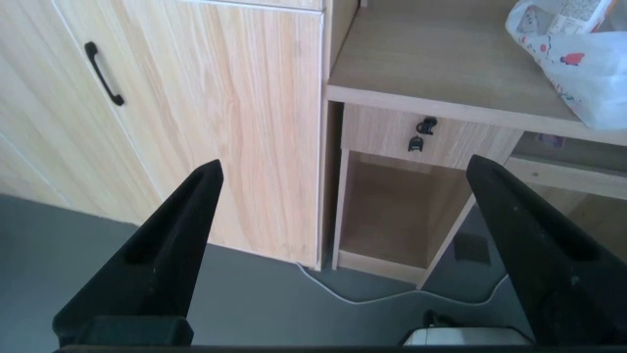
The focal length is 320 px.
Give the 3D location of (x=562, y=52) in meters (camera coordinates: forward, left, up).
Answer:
(0.430, -0.338, 0.176)

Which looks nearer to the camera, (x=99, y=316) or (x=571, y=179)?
(x=99, y=316)

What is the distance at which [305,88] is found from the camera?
1.636 ft

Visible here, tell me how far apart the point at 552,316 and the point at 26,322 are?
1173mm

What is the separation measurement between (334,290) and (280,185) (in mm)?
431

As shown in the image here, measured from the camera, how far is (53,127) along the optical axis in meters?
0.704

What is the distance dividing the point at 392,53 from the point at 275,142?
0.842ft

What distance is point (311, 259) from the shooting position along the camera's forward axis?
35.32 inches

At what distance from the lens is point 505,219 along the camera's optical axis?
0.105 m

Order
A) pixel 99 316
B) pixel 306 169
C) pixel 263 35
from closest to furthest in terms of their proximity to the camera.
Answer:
pixel 99 316 < pixel 263 35 < pixel 306 169

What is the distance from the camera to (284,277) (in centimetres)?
96.7

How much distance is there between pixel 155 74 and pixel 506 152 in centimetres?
59.3

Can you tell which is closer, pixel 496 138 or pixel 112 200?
pixel 496 138

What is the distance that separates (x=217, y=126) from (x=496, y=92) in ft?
1.537

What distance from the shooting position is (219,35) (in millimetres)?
459

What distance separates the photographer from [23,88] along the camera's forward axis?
0.632 metres

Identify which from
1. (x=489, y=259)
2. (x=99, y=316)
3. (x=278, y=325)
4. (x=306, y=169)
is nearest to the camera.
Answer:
(x=99, y=316)

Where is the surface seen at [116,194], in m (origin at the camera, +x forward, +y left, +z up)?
(0.863, 0.531, -0.032)

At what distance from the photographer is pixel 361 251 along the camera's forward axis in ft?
2.979

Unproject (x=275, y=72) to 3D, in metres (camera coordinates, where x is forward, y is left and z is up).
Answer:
(0.486, 0.056, 0.168)

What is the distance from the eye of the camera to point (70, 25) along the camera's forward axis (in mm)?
499

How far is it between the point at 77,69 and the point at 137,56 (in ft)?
0.461
